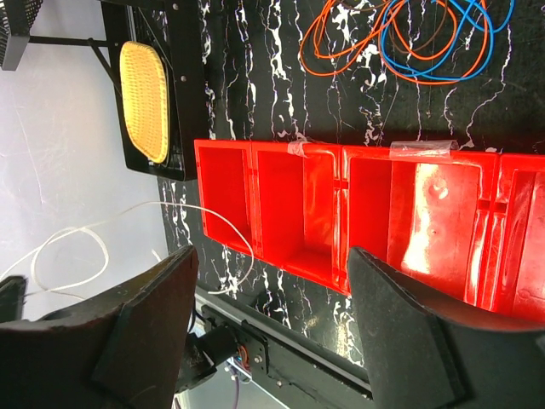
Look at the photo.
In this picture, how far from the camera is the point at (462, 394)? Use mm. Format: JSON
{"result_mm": 62}
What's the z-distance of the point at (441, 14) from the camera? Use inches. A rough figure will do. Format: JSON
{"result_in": 11}
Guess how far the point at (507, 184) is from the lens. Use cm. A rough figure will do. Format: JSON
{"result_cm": 21}
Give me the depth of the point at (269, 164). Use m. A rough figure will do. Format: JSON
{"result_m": 0.39}
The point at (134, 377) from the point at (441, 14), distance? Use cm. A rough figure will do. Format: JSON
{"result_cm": 34}
